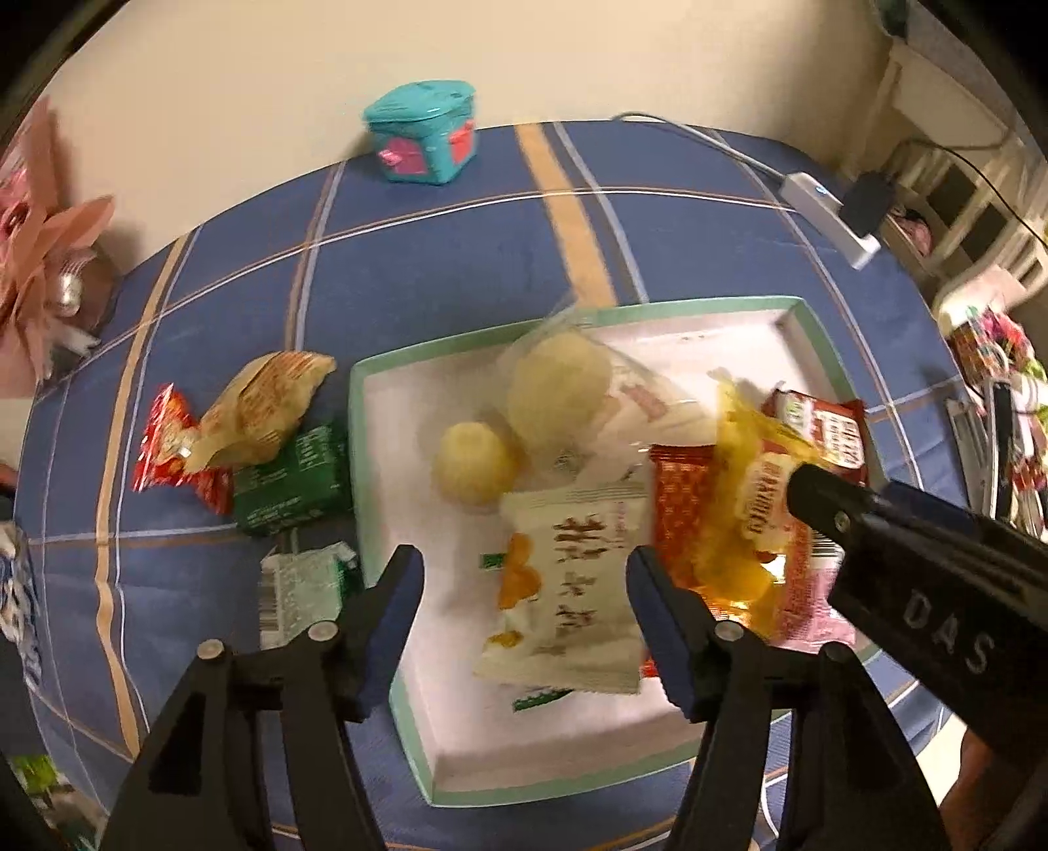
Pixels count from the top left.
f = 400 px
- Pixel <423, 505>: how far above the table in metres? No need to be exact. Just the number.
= 0.00
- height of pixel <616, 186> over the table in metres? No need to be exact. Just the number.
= 0.00
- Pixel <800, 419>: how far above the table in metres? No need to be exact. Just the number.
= 0.03
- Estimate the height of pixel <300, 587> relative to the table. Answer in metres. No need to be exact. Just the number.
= 0.02
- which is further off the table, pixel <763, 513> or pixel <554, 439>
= pixel <763, 513>
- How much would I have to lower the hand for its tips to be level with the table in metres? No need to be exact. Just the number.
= 0.07
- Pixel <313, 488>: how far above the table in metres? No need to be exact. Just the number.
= 0.02
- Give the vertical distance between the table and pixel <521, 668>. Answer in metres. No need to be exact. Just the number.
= 0.04
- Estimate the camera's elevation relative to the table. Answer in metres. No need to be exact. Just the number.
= 0.20
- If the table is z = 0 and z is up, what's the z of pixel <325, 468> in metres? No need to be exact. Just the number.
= 0.02
